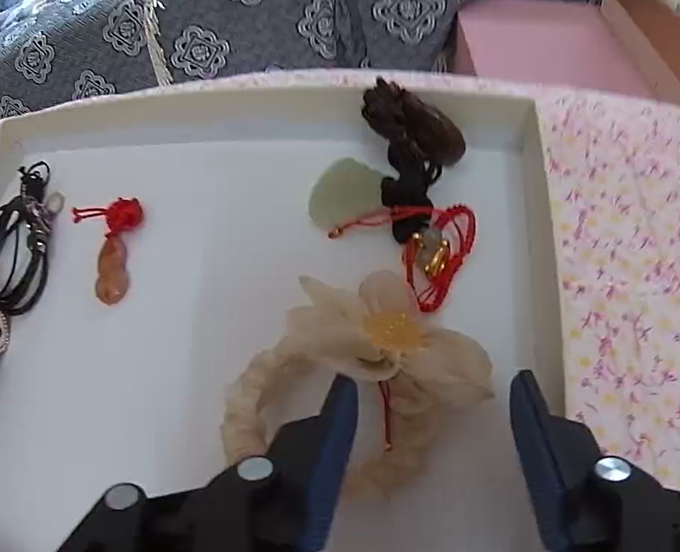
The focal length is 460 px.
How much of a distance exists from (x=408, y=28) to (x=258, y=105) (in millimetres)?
339

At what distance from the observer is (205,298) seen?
0.610 feet

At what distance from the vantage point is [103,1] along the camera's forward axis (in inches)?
19.25

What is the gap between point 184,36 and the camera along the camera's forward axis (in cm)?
51.0

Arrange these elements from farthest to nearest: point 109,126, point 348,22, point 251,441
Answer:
point 348,22 > point 109,126 > point 251,441

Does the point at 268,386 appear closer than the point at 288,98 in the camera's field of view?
Yes

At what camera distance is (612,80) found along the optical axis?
0.351m

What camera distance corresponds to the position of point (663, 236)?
0.550 ft

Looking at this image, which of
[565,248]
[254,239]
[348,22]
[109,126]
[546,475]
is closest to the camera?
[546,475]

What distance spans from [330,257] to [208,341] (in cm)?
5.9

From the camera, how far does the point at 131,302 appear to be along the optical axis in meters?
0.191

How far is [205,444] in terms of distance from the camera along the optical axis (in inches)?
6.15

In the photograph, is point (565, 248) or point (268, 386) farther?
point (565, 248)

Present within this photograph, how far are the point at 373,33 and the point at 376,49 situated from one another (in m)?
0.020

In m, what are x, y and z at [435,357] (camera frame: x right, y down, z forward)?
(0.029, 0.025, 0.139)

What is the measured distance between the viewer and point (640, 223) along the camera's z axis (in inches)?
6.81

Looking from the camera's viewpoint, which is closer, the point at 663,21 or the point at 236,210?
the point at 236,210

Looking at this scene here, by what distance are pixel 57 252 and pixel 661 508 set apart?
26.3 centimetres

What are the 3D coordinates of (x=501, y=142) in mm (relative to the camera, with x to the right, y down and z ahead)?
(71, -60, 192)

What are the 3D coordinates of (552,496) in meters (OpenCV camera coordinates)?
(0.037, 0.041, 0.071)

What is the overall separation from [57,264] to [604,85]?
44.8cm

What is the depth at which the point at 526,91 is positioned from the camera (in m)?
0.228

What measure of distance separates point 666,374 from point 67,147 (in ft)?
1.119
